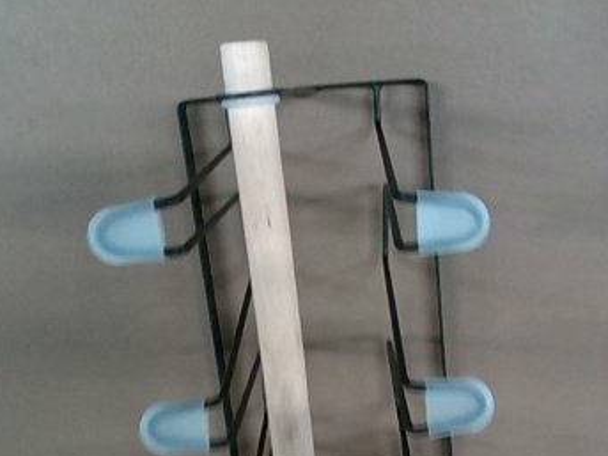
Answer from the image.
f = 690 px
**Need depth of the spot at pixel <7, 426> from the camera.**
Around 42.5 centimeters.

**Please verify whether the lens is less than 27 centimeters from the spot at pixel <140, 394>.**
No.

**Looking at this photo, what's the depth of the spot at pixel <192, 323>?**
Around 40.2 centimeters.

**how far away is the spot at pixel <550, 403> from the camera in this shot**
Around 39.0 centimeters.

